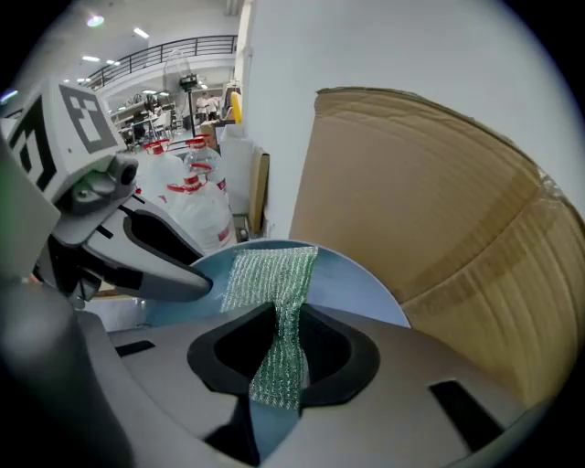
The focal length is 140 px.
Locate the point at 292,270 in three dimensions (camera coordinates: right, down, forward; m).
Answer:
(-0.001, 0.030, 0.111)

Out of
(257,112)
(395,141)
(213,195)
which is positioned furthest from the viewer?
(257,112)

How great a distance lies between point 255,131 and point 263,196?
462 mm

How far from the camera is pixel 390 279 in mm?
126

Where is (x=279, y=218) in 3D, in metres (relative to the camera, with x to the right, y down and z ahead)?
(-0.057, -0.065, 0.570)

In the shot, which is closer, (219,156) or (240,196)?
(219,156)

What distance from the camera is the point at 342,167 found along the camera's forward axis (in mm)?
175

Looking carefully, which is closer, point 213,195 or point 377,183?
point 377,183

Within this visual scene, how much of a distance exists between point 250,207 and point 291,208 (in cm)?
45.3

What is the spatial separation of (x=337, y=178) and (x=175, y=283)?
217 millimetres

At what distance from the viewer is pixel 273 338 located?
99mm

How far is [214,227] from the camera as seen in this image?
0.57 m

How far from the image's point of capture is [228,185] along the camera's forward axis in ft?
2.54

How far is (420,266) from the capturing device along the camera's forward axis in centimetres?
9.7

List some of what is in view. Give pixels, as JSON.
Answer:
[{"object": "green mesh scrubber", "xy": [270, 274]}]

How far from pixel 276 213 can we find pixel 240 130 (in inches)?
48.55

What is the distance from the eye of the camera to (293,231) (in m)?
0.38

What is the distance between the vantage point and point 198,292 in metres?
0.10
